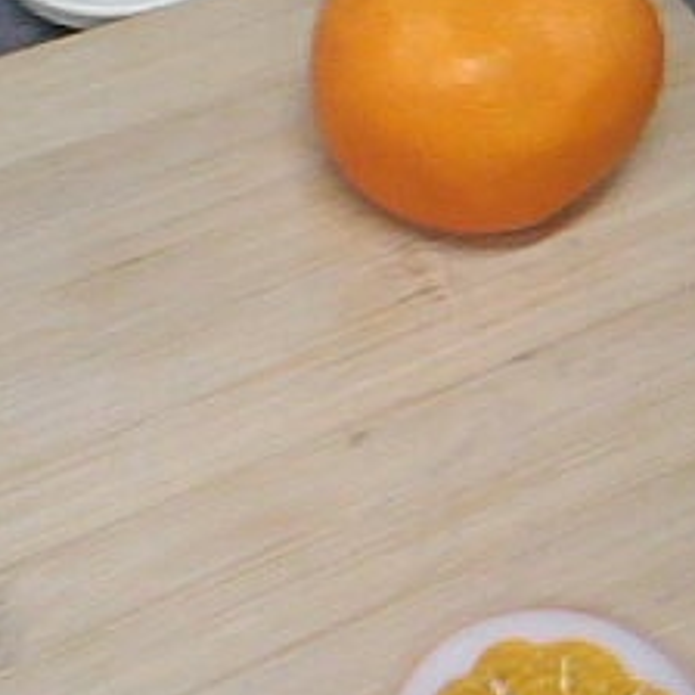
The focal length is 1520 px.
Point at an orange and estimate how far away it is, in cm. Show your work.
Location: (485, 51)
Opposite edges: (314, 62), (662, 62)
Size in the image = 662 - 314 = 348 px
Real size ≈ 7.1 cm
Depth = focal length * real size / size in the image = 1520 * 7.1 / 348 = 31.0 cm
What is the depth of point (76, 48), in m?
0.368
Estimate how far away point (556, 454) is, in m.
0.297
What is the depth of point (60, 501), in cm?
29.3
